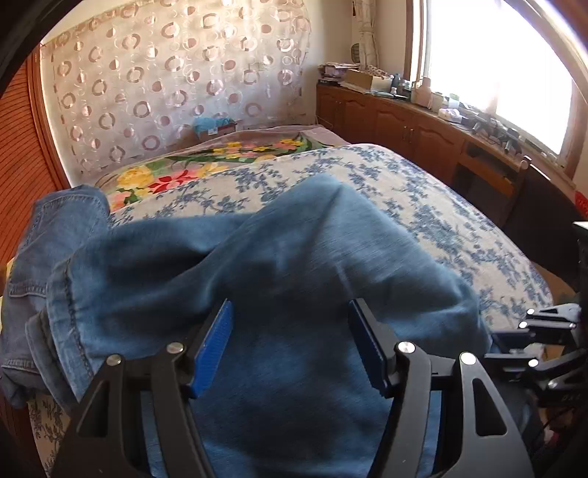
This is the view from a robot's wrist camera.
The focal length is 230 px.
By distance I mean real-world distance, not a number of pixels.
Please give distance of the spot at pixel (254,371) from the spot at pixel (244,340).

17 mm

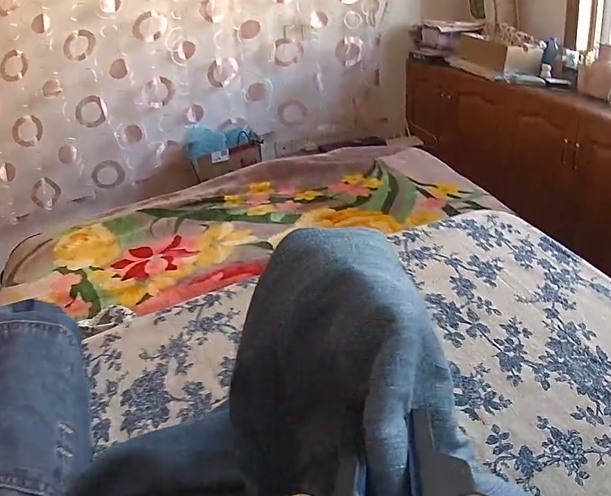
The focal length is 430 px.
Please give distance of the spot at pixel (409,200) from the spot at pixel (210,188).
1. 620 mm
2. 1122 mm

1

